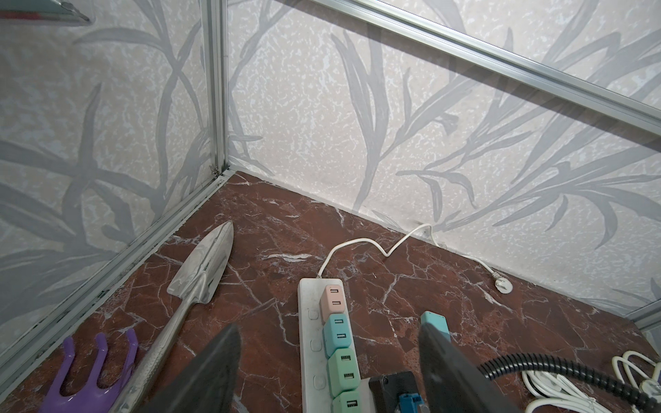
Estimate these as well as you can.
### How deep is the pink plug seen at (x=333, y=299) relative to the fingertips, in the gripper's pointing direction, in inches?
7.3 in

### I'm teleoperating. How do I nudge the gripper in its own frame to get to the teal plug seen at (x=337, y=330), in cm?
right: 1.2 cm, down: 19.5 cm, forward: 14.5 cm

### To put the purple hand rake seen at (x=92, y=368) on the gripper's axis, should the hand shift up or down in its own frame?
down

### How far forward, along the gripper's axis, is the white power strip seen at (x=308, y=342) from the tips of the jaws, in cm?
15.3 cm

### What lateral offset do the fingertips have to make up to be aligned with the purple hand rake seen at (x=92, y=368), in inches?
left: 11.1 in

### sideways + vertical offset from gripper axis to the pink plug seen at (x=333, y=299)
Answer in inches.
right: 0.3 in, down: 7.2 in

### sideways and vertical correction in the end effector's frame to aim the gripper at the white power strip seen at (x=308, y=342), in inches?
left: 1.2 in, down: 9.1 in

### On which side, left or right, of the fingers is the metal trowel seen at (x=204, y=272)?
left

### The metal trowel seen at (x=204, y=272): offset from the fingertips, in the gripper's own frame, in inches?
left: 8.0 in, down: 6.9 in, forward: 9.0 in

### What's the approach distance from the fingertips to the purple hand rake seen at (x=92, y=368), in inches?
4.0 in

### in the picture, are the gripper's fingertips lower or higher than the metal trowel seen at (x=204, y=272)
lower

